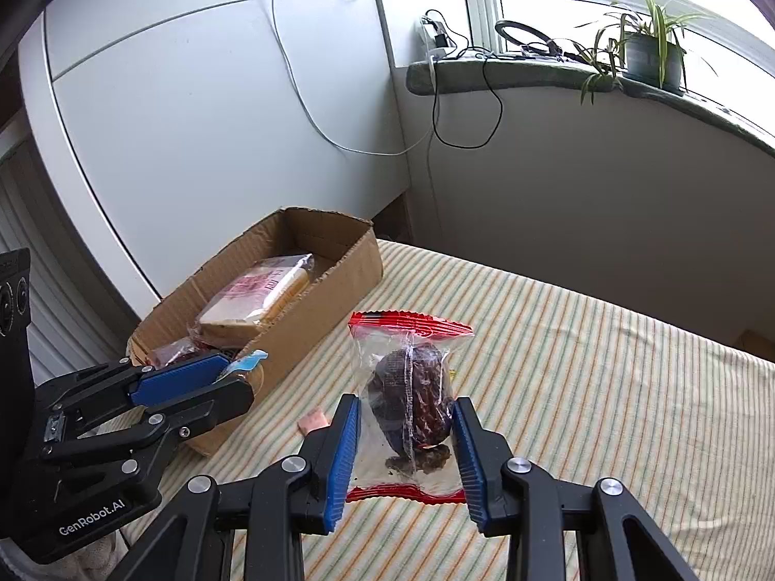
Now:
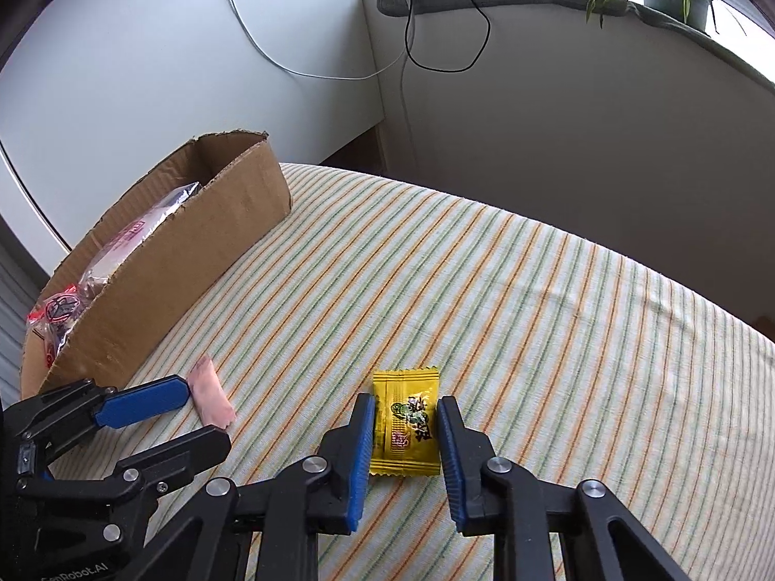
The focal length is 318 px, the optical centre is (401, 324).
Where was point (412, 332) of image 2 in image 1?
[486, 356]
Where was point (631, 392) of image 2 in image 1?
[612, 381]
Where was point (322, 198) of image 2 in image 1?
[404, 269]
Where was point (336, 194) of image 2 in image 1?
[415, 267]
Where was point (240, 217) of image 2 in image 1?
[355, 282]
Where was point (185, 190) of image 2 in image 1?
[302, 257]
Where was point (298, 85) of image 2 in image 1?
[345, 159]
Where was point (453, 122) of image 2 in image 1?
[472, 191]
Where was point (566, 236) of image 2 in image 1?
[569, 293]
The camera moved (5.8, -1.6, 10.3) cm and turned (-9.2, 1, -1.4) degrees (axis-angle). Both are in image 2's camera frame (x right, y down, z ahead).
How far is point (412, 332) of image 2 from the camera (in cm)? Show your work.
Match in image 1: (486, 356)
Lens distortion: small
Corrected for the turn = (486, 356) rotated by (9.2, -1, 1.4) degrees = (480, 307)
Shift in x = 480 - 412 = 68 px
Pixels from centre = 480 - 401 = 79 px
Depth = (focal length · move right - pixels from centre · move ahead) / shift = (318 · 5.8 - 79 · 10.3) / 68 = (1844.4 - 813.7) / 68 = 1030.7 / 68 = 15.2 cm
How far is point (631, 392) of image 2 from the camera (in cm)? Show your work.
Match in image 1: (612, 381)
Lens distortion: too large to triangulate
Estimated depth ≈ 11.6 cm
